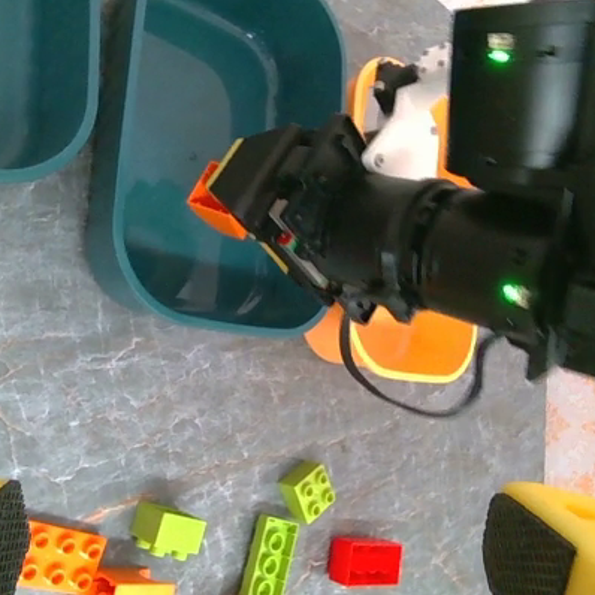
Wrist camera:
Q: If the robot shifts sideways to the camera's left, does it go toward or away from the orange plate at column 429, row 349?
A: away from
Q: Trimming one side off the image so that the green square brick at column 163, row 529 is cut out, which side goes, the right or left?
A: left
